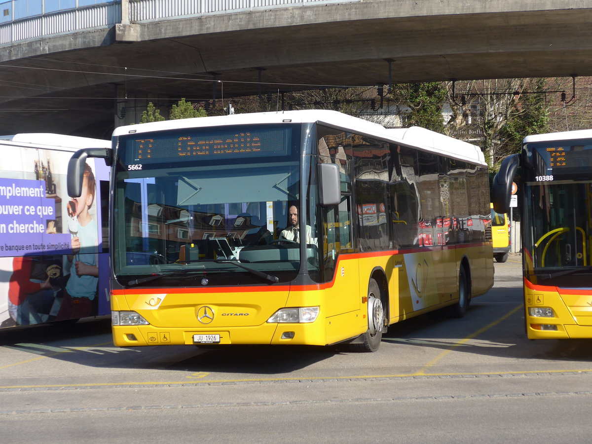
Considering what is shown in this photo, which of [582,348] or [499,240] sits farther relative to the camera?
[499,240]

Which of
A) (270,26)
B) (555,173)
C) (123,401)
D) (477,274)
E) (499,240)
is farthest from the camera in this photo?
(499,240)

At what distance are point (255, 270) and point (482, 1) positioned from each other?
1578 cm

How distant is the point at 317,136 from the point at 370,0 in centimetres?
1464

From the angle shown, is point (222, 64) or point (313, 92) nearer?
point (222, 64)

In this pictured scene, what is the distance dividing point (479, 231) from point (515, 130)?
27.9 metres

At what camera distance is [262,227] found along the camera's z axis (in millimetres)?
8422

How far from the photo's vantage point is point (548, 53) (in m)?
24.0

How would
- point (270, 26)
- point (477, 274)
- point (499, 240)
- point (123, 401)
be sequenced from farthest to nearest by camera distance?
point (499, 240) → point (270, 26) → point (477, 274) → point (123, 401)

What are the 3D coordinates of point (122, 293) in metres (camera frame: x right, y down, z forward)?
(-1.97, 0.81, 8.98)

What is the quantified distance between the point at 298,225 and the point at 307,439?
2900 millimetres

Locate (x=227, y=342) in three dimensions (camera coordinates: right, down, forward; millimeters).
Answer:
(-751, 1320, 8680)

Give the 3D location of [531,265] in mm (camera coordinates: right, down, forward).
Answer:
(2817, 523, 9469)

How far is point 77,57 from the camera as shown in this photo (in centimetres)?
2712

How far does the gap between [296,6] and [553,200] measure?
15092 mm

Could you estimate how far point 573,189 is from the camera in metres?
9.38

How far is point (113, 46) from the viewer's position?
2580 cm

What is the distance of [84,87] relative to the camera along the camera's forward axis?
96.2 ft

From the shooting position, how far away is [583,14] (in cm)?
2194

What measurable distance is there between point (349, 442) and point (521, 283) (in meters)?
18.5

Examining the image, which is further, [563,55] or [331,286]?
[563,55]

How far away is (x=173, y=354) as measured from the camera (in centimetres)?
1090

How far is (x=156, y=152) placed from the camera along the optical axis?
29.4 ft
